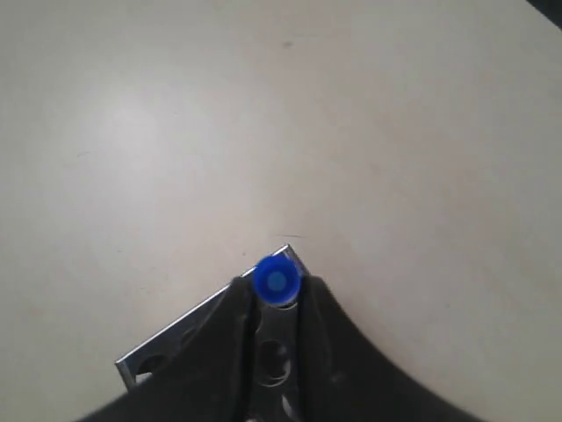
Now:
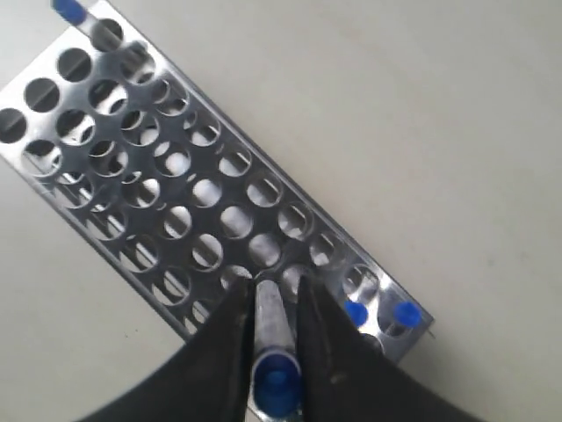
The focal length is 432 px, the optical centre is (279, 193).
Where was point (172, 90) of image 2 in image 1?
hidden
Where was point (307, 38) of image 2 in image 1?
[484, 278]
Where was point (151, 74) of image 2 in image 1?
hidden
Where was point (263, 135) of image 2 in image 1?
hidden
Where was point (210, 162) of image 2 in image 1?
out of view
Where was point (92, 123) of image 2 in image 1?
hidden
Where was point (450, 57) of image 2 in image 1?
out of view
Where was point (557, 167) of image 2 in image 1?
out of view
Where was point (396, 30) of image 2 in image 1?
out of view
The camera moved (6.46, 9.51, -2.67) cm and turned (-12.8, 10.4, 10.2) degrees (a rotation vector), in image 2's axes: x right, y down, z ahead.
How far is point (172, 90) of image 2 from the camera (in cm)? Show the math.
In image 1: hidden, so can't triangulate
Depth by eye: about 26.2 cm
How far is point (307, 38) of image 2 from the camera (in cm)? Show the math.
In image 1: (484, 278)
Lens distortion: small
Without the rotation = (484, 278) rotated by (12.8, -10.4, -10.2) degrees = (396, 150)
Shift in y = 150 - 38 = 112 px
Pixels from centre = 150 - 193 = -43 px
Depth = (focal length * move down - pixels from centre * move ahead) / shift = (432 * 9.51 - (-43) * (-2.67)) / 112 = (4108.32 - 114.81) / 112 = 3993.51 / 112 = 35.7 cm
